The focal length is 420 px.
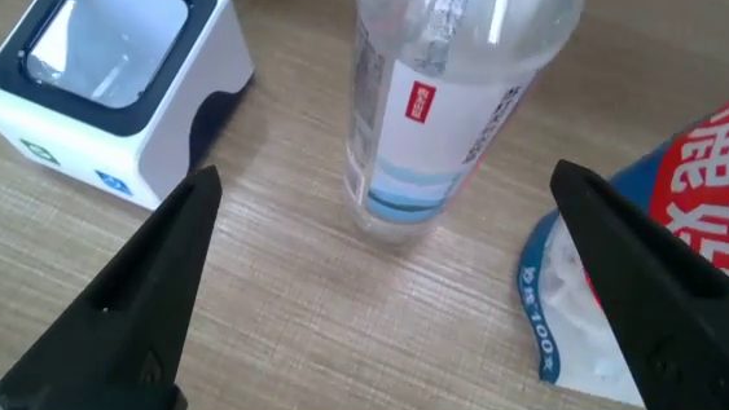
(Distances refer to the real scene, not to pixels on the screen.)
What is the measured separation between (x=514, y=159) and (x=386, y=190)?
0.428 feet

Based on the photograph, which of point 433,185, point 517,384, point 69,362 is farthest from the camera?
point 517,384

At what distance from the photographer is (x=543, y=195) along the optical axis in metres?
0.264

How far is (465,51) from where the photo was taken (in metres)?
0.106

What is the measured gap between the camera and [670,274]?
85 mm

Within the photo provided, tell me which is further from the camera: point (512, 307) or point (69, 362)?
point (512, 307)

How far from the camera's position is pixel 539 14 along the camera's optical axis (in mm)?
103

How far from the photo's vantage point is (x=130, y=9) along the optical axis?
0.216m

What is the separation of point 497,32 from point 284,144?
7.12 inches

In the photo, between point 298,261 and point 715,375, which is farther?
point 298,261

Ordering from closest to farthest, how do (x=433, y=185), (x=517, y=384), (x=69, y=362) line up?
(x=69, y=362) → (x=433, y=185) → (x=517, y=384)

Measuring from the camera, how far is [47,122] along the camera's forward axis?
0.197 metres

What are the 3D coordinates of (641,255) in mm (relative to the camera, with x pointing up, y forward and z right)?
(-10, 88, 57)

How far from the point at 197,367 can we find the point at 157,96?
5.48 inches

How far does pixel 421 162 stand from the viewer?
0.490ft

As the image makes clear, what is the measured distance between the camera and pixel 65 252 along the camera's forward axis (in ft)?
0.751

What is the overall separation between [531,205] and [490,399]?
11.5 cm

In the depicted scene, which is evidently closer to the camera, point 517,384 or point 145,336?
point 145,336

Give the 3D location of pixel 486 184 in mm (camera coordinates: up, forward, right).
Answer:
(13, 264, 75)

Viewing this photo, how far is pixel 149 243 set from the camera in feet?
0.300

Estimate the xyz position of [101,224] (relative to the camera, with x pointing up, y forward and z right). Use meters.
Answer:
(-0.011, 0.237, -0.152)

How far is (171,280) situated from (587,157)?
0.269 m
